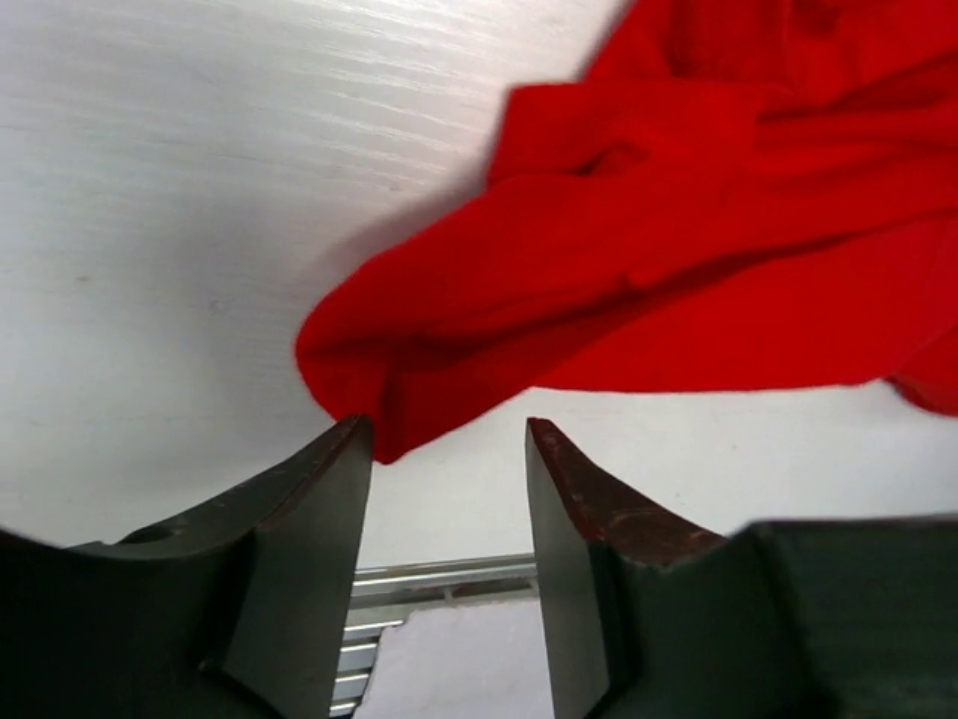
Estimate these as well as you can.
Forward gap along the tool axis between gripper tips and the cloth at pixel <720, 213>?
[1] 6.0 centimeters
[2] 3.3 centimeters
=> 1
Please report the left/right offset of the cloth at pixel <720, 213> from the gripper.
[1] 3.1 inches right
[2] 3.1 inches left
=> 1
